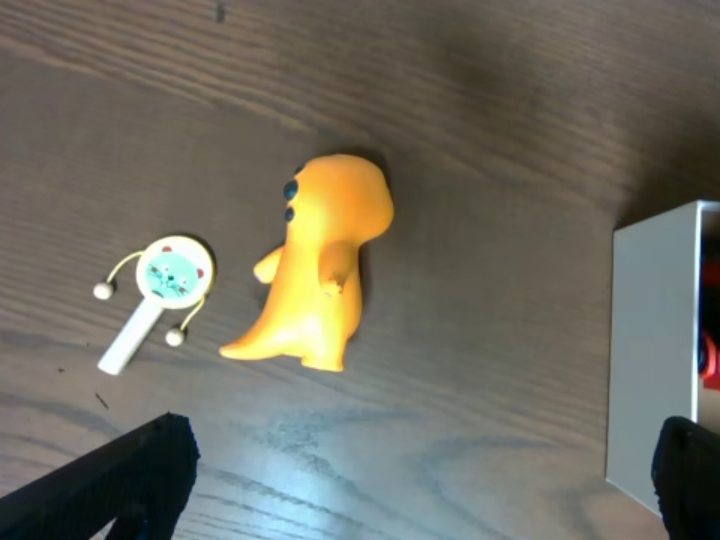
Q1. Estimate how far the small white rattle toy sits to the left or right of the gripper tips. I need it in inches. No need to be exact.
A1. 7in left

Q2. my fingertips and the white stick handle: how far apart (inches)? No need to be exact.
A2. ~12in

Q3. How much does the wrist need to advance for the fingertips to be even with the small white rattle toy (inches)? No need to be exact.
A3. ~9in

